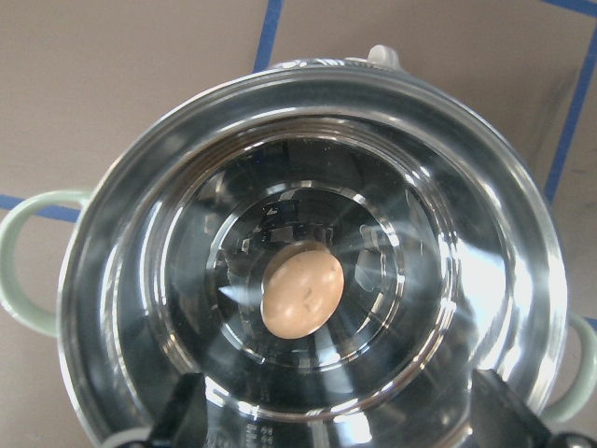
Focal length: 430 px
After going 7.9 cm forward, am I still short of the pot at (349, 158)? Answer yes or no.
yes
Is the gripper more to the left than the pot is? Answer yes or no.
yes
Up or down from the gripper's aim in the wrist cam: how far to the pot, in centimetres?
up 8.9 cm
